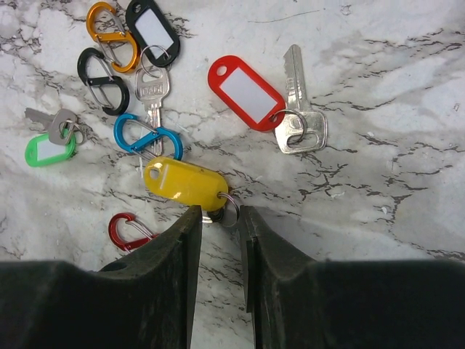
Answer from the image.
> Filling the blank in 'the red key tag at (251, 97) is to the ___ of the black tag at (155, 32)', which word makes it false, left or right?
left
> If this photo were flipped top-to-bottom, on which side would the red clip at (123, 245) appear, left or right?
left
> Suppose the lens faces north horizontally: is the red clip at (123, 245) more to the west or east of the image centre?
west
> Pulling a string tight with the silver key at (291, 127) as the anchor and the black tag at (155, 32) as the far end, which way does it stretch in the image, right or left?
left
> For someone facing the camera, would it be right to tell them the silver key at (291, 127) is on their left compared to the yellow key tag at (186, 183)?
yes
